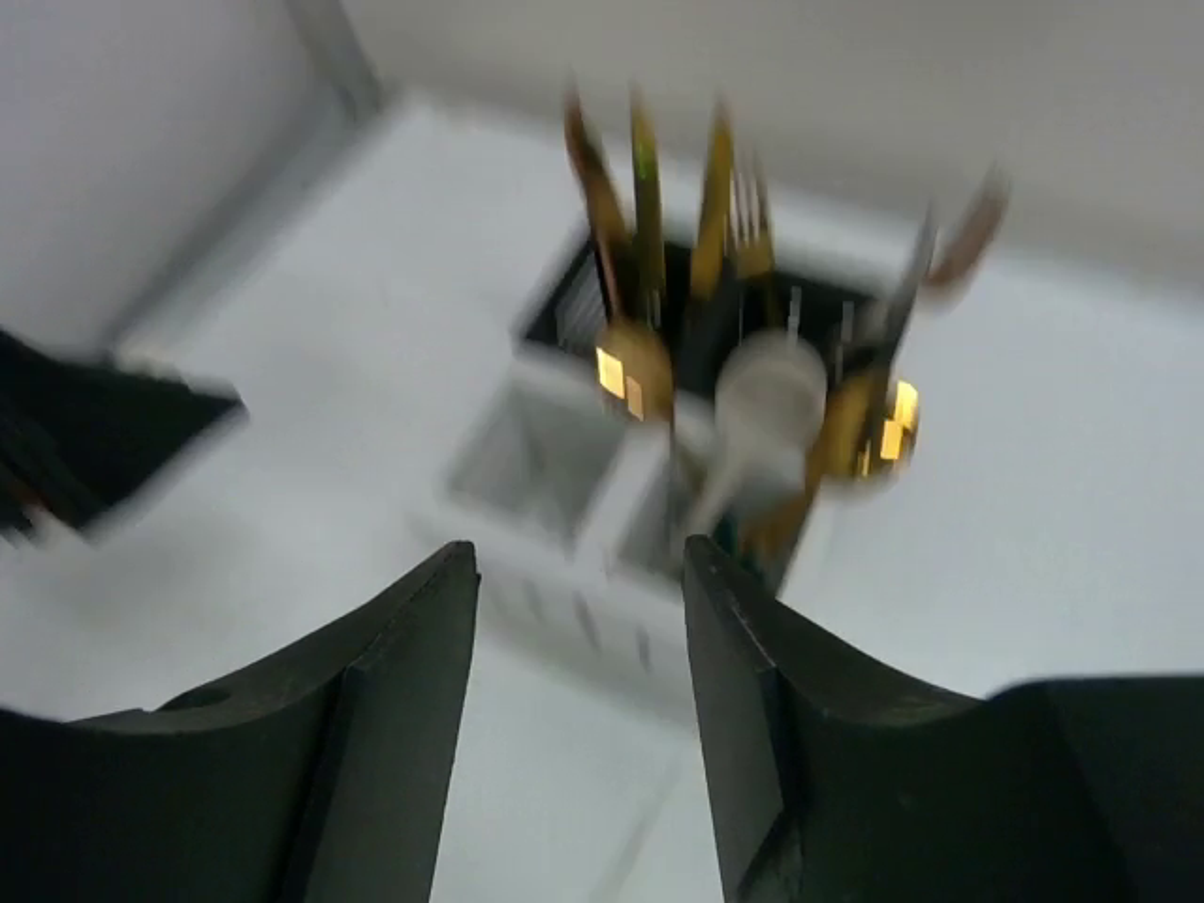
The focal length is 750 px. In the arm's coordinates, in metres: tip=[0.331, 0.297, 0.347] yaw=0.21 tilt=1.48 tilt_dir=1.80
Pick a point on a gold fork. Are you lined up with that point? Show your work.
Gold fork: at (749, 234)
Where the gripper would land if lowered straight down: (667, 815)
Error right in the picture ≈ 0.066 m
Error up in the picture ≈ 0.251 m
Picture right, in the arm's axes = (cos(yaw), sin(yaw)) = (cos(0.21), sin(0.21)) = (0.978, 0.208)
Picture up, in the arm's axes = (-sin(yaw), cos(yaw)) = (-0.208, 0.978)
Move = error right × picture right + error up × picture up = 0.066 × (0.978, 0.208) + 0.251 × (-0.208, 0.978) = (0.012, 0.259) m
New position = tip + move = (0.331, 0.297) + (0.012, 0.259) = (0.343, 0.556) m
Distance to move = √(0.012² + 0.259²) = 0.259 m
Lined up (within 0.02 m)? 0.259 ≥ 0.02, so no
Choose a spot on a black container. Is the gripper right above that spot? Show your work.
Black container: at (700, 333)
Where the gripper would land if lowered straight down: (667, 815)
Error right in the picture ≈ 0.036 m
Error up in the picture ≈ 0.208 m
Picture right, in the arm's axes = (cos(yaw), sin(yaw)) = (cos(0.21), sin(0.21)) = (0.978, 0.208)
Picture up, in the arm's axes = (-sin(yaw), cos(yaw)) = (-0.208, 0.978)
Move = error right × picture right + error up × picture up = 0.036 × (0.978, 0.208) + 0.208 × (-0.208, 0.978) = (-0.008, 0.211) m
New position = tip + move = (0.331, 0.297) + (-0.008, 0.211) = (0.323, 0.508) m
Distance to move = √((-0.008)² + 0.211²) = 0.211 m
Lined up (within 0.02 m)? 0.211 ≥ 0.02, so no
